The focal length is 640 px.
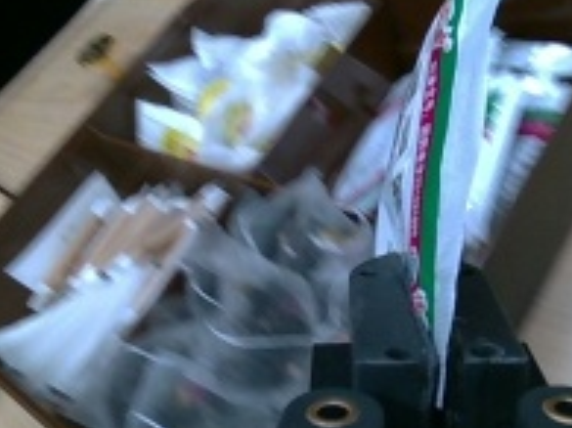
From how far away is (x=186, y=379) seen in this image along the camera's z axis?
0.235 m

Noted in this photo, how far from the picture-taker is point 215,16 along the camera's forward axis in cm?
40.4

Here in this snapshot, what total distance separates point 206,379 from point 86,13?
48.7 cm

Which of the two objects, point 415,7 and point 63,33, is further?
point 63,33

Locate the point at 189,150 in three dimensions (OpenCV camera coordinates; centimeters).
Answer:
(-4.9, -3.2, 34.4)

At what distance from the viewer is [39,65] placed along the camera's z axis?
602mm

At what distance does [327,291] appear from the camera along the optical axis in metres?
0.226

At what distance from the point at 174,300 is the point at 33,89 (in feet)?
1.254

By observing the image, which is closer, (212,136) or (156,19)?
(212,136)

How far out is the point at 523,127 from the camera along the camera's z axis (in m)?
0.234

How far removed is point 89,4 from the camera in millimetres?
633

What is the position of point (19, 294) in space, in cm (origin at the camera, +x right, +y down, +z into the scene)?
(-13.5, 4.2, 34.0)

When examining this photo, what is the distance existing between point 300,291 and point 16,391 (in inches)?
4.95

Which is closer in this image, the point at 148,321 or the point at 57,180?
the point at 148,321

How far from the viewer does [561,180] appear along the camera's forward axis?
0.744ft

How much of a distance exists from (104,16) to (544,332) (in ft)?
1.656

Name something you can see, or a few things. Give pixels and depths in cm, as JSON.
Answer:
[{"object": "sachets", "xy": [139, 244], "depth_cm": 30.0}]

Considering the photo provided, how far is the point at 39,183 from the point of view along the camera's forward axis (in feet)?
1.140
